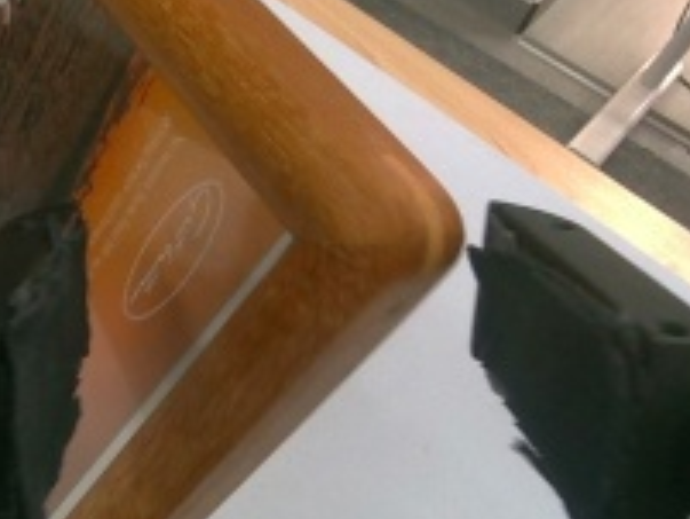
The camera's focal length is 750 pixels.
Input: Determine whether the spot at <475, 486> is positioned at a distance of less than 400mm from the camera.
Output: Yes.
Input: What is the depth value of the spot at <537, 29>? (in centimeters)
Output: 175.3cm.
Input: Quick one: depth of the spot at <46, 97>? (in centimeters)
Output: 13.2cm.
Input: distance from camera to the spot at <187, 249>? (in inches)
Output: 4.5in.
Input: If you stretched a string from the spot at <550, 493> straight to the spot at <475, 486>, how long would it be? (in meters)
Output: 0.027m.
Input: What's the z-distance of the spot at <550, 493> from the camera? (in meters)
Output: 0.269m.
